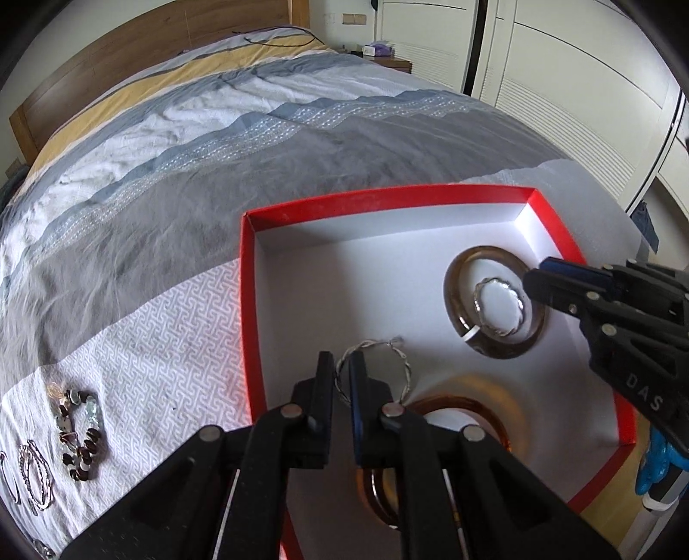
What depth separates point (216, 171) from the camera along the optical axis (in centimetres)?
22.1

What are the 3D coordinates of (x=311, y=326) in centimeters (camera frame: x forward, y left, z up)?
(13.7, 1.5, -1.9)

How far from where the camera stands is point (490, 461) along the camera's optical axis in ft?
0.17

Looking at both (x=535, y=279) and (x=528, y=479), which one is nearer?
(x=528, y=479)

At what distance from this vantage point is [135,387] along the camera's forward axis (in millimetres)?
117

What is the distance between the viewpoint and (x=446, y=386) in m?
0.12

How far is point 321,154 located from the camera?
223mm

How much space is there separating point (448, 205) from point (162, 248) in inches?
8.20

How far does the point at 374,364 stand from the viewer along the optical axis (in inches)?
5.08

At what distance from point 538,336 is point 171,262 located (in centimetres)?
25.6

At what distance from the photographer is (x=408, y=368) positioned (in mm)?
128

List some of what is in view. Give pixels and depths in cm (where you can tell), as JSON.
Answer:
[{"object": "beaded bracelet", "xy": [80, 435]}, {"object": "amber bangle", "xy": [451, 402]}, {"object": "red box", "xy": [248, 302], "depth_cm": 10.8}, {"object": "bedspread", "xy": [172, 215], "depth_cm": 18.9}, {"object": "twisted silver hoop", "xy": [373, 370]}, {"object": "silver chain", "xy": [34, 477]}]

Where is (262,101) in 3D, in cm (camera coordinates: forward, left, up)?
(33.4, 12.8, 30.5)

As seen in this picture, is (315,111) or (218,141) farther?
(315,111)

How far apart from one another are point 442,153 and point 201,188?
236 millimetres

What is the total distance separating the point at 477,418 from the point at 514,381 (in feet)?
0.13

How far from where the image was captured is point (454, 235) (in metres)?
0.17

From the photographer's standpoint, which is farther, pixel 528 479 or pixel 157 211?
pixel 157 211
